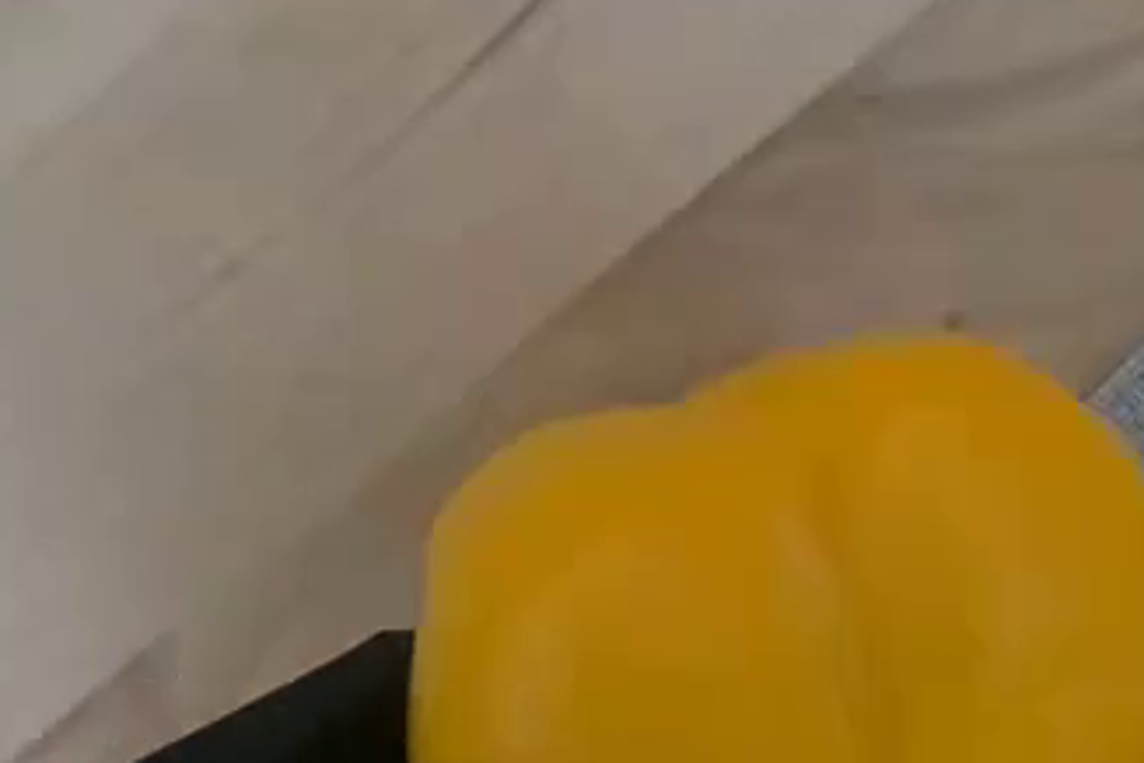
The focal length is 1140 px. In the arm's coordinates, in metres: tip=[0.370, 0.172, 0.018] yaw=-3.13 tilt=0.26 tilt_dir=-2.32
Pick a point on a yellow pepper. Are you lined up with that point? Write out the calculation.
Yellow pepper: pixel (844, 715)
Spot straight below the gripper: (844, 678)
Offset right in the picture ≈ -0.007 m
Offset up in the picture ≈ 0.006 m, after correcting for the viewing angle (in raw pixels, the point is below the landing spot)
Picture right, in the arm's axes = (cos(yaw), sin(yaw)) = (cos(-3.13), sin(-3.13)) = (-1.000, -0.012)
Picture up, in the arm's axes = (-sin(yaw), cos(yaw)) = (0.012, -1.000)
Move = offset right × picture right + offset up × picture up = -0.007 × (-1.000, -0.012) + 0.006 × (0.012, -1.000) = (0.007, -0.006) m
Goal = tip + move = (0.370, 0.172) + (0.007, -0.006) = (0.377, 0.166) m
Length of the move = √(0.007² + (-0.006)²) = 0.009 m
Lined up (within 0.02 m)? 0.009 < 0.02, so yes
